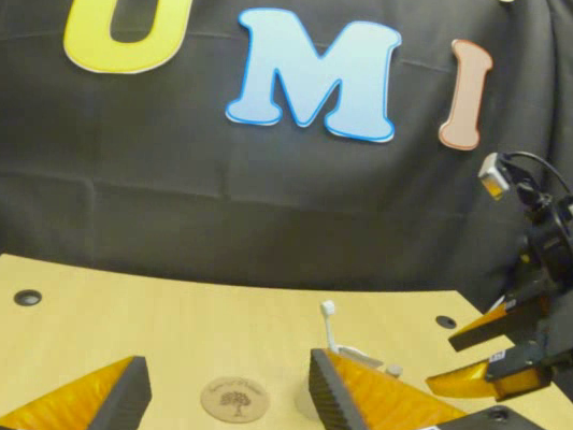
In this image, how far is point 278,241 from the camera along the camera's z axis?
82.8 cm

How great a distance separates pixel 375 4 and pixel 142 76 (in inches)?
23.03

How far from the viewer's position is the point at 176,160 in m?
0.704

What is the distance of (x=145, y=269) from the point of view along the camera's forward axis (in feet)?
2.572

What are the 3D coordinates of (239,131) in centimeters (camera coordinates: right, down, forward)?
(-9.8, -20.3, 71.3)

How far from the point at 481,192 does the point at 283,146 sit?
0.635m

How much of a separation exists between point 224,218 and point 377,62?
1.830ft

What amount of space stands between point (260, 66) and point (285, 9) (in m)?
0.170

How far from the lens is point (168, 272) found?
0.799 m

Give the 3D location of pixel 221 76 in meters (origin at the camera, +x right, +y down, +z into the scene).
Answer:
(-0.127, -0.332, 0.663)

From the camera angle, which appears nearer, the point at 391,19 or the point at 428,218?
the point at 391,19

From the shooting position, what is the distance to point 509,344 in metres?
0.689

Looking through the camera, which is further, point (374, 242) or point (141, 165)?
point (374, 242)

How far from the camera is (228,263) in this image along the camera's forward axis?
822mm

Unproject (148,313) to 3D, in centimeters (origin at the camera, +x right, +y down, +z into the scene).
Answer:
(-25.4, 21.3, 58.6)

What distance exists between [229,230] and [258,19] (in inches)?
21.63

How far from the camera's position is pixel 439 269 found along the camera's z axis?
100.2cm

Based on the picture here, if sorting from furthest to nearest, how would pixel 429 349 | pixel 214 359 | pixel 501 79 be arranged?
pixel 501 79
pixel 429 349
pixel 214 359

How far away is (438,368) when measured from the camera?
0.587 m

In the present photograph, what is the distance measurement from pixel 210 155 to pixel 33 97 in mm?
440

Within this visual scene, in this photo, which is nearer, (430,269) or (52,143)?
(52,143)

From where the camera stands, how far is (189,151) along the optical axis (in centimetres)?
70.3

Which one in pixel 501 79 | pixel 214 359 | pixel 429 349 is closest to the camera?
pixel 214 359
